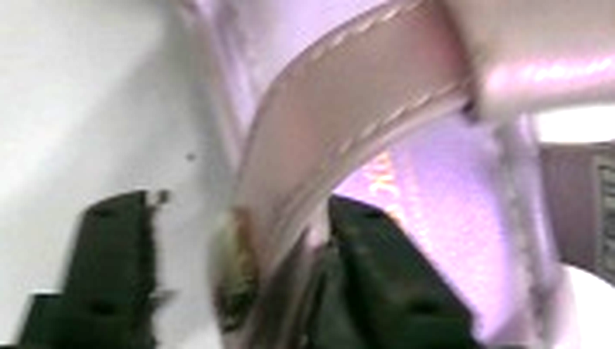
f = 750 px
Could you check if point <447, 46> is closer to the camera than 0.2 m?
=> yes
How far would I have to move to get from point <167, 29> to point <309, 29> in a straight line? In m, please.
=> 0.029 m
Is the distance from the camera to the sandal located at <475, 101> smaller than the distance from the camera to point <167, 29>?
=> yes
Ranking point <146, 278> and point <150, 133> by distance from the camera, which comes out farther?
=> point <150, 133>
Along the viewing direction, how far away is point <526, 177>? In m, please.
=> 0.131 m
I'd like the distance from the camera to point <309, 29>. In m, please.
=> 0.131 m
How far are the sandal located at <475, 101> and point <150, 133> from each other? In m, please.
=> 0.081 m
